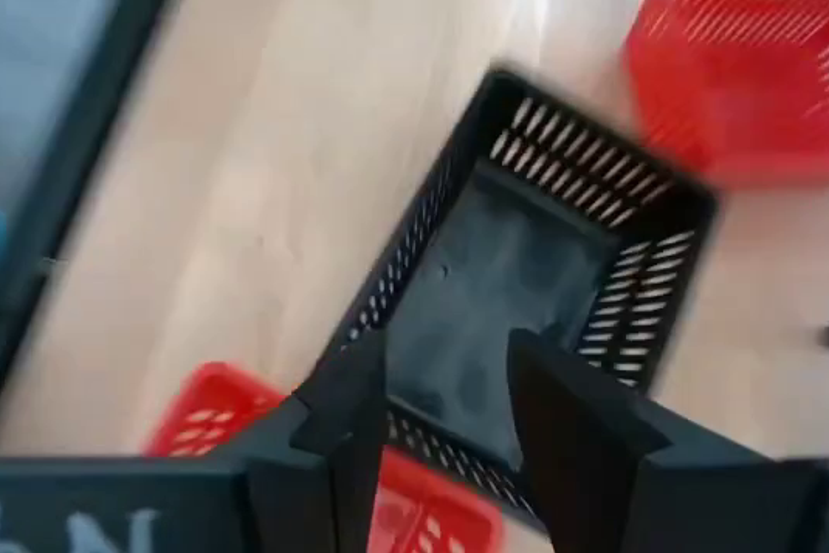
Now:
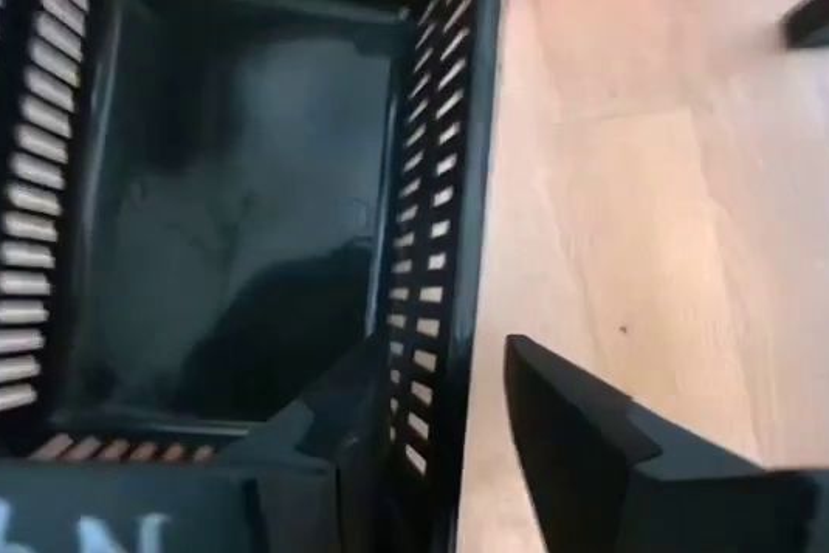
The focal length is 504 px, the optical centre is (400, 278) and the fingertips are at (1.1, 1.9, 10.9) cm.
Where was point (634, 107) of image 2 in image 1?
[730, 345]
